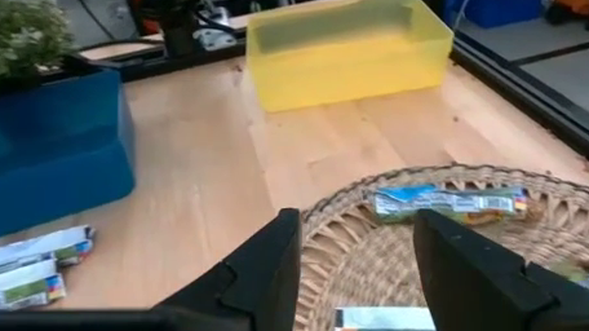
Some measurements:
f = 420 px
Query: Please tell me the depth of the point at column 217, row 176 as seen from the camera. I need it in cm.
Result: 44.6 cm
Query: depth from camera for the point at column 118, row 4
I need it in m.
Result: 2.661 m
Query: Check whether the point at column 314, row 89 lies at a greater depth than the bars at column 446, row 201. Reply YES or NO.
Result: YES
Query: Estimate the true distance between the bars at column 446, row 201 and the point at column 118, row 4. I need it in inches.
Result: 111.8 in
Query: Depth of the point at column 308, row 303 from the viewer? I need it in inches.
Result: 12.0 in
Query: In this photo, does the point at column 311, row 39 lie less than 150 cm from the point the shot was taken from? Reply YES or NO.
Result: YES
